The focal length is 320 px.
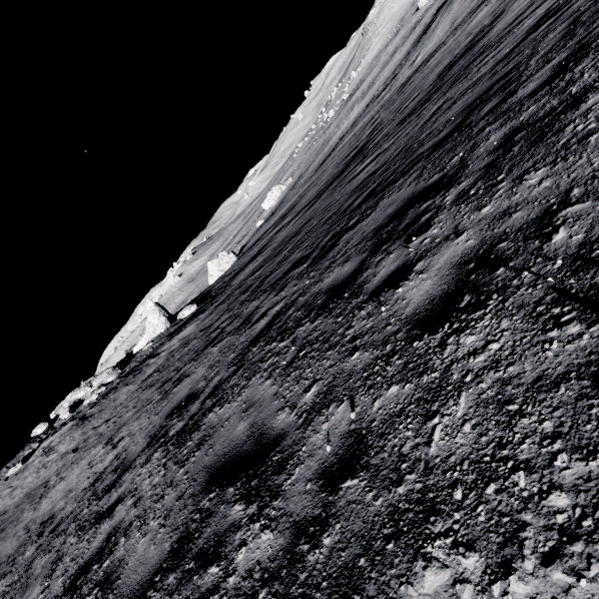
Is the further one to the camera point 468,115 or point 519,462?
point 468,115

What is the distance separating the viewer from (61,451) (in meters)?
13.9

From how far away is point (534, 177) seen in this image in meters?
2.80

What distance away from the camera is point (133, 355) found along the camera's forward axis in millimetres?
20956

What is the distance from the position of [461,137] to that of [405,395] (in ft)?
16.9

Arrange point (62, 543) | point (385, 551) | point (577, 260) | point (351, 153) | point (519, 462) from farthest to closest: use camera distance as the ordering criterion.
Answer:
point (351, 153) → point (62, 543) → point (577, 260) → point (385, 551) → point (519, 462)

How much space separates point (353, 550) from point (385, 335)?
5.30 ft

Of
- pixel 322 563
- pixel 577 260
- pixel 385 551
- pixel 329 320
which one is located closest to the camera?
pixel 385 551

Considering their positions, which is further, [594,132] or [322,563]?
[594,132]

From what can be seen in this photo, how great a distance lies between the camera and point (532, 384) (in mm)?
1546

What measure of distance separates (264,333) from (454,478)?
182 inches

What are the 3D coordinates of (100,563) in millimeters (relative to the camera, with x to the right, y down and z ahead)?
(-2529, 3362, 4137)

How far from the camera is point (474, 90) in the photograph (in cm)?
763

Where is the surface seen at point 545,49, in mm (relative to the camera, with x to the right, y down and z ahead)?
(4372, -4440, 5599)

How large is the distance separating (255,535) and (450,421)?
5.29 feet

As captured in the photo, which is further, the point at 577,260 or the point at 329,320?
the point at 329,320

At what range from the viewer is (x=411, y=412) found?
6.55 ft

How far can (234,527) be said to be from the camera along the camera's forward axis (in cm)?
253

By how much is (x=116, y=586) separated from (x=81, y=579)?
1.49 m

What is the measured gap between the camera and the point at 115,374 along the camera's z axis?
18.6 metres

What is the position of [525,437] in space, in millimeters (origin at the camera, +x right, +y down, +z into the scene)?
(1010, 616, 1405)

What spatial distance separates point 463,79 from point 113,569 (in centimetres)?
1404

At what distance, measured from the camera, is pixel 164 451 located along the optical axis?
536 cm
